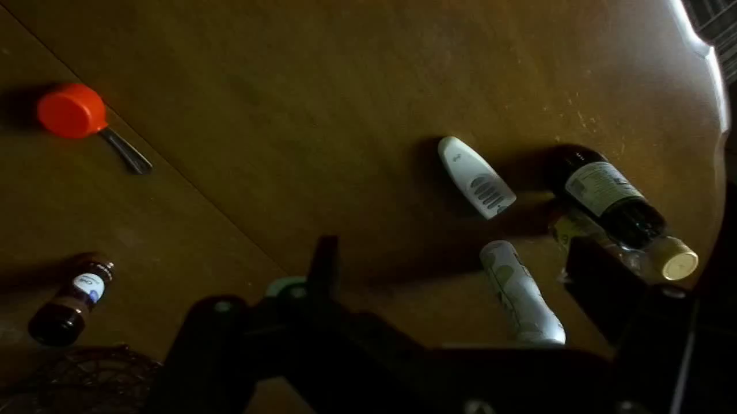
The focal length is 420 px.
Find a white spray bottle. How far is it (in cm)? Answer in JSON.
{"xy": [520, 293], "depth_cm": 52.5}
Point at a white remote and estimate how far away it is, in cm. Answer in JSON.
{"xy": [475, 177], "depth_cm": 53.5}
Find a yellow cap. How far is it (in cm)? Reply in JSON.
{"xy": [679, 262], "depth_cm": 37.9}
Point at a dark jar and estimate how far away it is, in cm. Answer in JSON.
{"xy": [71, 299], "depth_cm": 48.1}
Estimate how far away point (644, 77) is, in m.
0.511
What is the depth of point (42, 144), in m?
0.481
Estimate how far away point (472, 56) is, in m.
0.478
